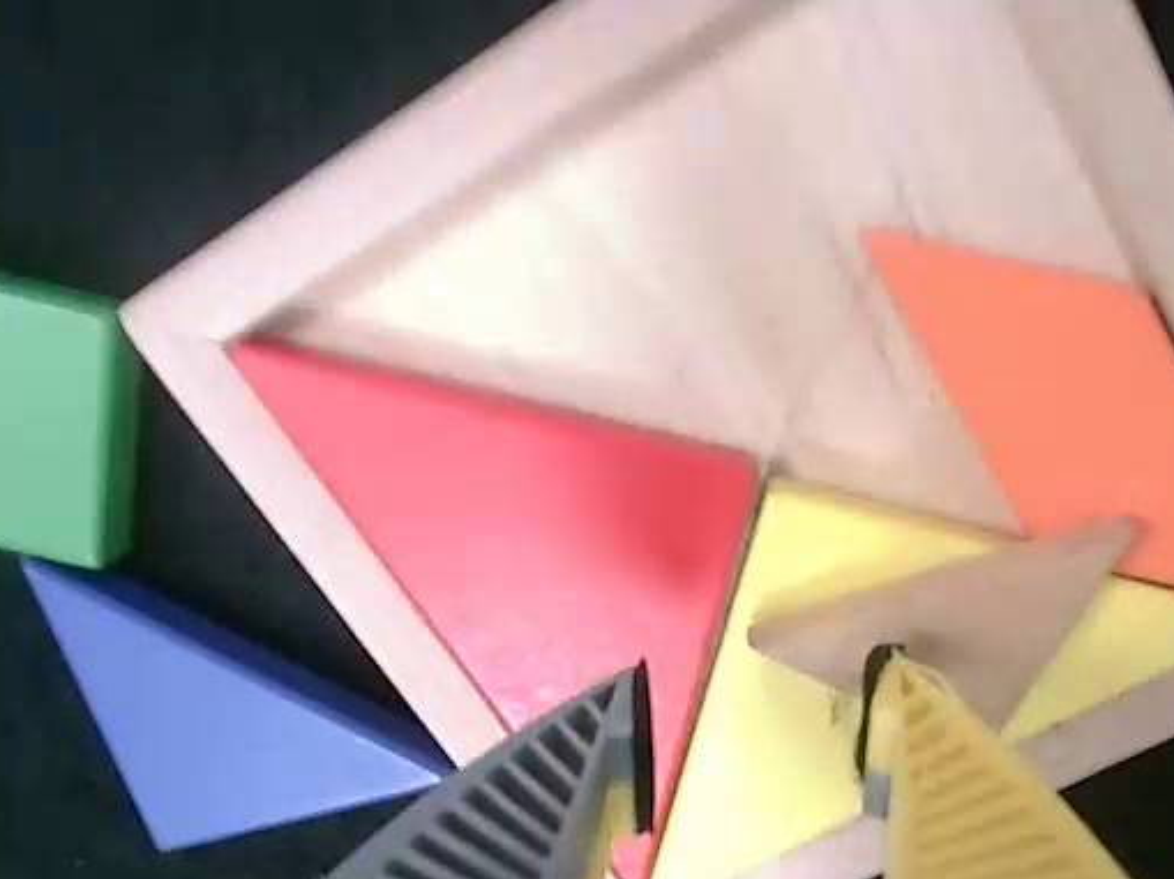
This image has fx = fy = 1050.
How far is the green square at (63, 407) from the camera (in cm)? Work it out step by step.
True span ≈ 3.5 cm
Endpoints: (63, 289), (63, 561)
Span in the image = 561 - 289 = 272 px
Distance from the camera = focal length × true span / span in the image = 1050 × 3.5 / 272 = 13.5 cm
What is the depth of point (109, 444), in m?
0.14
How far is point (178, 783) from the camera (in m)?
0.15
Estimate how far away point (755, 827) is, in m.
0.15
